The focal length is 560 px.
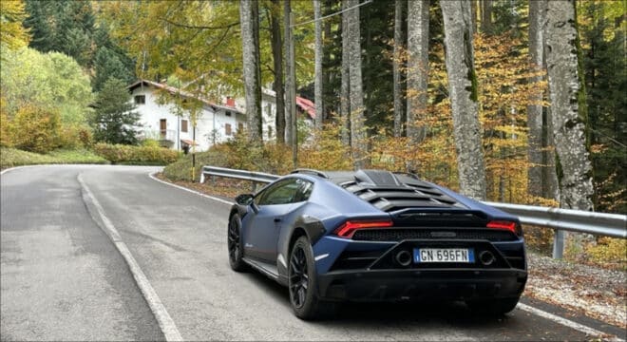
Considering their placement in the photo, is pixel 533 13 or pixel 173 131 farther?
pixel 173 131

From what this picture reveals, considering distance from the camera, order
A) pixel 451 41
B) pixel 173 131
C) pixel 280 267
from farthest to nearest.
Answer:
pixel 173 131 → pixel 451 41 → pixel 280 267

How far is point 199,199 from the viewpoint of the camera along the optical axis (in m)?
16.1

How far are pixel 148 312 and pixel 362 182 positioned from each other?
2410mm

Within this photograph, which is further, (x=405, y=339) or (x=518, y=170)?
(x=518, y=170)

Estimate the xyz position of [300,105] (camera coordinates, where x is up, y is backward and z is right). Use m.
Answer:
(7.70, -66.00, -1.52)

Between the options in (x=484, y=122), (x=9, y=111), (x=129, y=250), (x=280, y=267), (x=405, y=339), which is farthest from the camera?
(x=9, y=111)

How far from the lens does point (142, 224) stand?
11.0 metres

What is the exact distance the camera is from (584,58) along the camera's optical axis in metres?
19.5

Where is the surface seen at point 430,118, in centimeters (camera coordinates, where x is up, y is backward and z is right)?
(143, -1509, 317)

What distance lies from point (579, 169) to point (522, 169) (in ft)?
23.2

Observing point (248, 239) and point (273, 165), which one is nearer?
point (248, 239)

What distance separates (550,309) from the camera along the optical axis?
524 centimetres

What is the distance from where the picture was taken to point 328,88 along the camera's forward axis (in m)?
31.8

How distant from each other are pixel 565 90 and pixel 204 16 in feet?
59.4

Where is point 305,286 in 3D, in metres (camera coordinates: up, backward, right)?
(-1.01, -4.89, -0.07)

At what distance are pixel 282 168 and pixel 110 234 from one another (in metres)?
10.8

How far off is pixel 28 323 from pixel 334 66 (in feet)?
87.4

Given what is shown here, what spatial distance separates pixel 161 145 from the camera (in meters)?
72.6

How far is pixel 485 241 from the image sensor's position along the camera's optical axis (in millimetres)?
4539

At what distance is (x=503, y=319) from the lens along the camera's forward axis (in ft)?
16.3

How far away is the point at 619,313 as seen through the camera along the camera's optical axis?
16.7 ft

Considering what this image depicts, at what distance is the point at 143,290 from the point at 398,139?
10.7 m
